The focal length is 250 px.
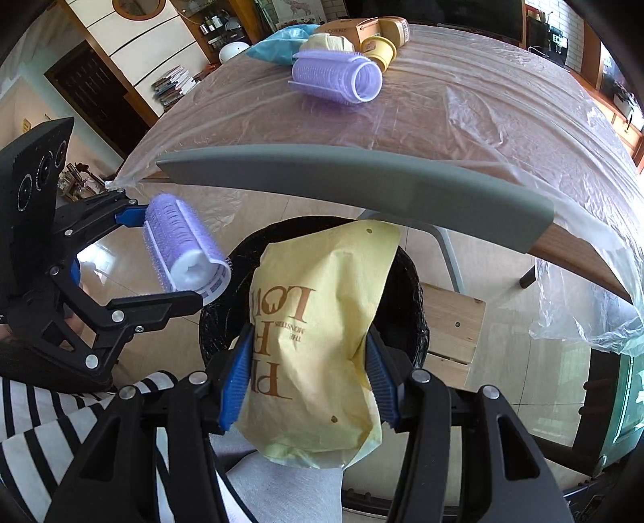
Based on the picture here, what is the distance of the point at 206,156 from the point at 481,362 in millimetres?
921

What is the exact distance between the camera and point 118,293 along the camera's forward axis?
1.335 m

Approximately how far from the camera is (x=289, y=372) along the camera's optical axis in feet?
0.281

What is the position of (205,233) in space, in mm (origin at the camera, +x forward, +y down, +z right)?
(134, -22, -62)

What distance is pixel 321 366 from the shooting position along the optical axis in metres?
0.091

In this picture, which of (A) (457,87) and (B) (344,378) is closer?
(B) (344,378)

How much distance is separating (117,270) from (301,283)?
1968 millimetres

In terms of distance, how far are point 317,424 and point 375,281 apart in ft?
0.213

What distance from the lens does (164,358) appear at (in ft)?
3.308

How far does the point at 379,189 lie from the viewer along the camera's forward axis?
0.384 ft

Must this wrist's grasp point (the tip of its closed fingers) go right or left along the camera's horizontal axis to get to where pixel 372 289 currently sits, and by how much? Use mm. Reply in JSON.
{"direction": "right", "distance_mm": 26}

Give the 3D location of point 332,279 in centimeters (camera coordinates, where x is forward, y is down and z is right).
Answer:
(10.3, 0.3, 0.9)

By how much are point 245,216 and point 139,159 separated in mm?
853

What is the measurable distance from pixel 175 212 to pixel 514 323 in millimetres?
1008

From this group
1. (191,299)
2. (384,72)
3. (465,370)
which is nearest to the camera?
(191,299)

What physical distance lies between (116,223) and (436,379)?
223 millimetres

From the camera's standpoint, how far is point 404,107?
0.452ft

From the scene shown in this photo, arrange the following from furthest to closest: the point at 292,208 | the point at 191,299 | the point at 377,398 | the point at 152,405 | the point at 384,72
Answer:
1. the point at 292,208
2. the point at 384,72
3. the point at 191,299
4. the point at 377,398
5. the point at 152,405

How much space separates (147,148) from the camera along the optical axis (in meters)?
0.254

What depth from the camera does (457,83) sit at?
139 millimetres

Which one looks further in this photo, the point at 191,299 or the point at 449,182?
the point at 191,299

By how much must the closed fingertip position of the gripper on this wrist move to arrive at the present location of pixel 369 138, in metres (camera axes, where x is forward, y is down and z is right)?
(0.004, -0.118, 0.035)

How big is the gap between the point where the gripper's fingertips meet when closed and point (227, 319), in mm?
179

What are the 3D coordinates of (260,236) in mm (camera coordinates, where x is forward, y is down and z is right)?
(266, -39, -56)

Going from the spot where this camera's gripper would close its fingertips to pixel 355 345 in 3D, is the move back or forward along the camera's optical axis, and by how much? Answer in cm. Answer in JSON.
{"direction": "back", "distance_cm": 3.1}

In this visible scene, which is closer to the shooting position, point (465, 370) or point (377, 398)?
point (377, 398)

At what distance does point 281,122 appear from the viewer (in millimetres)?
167
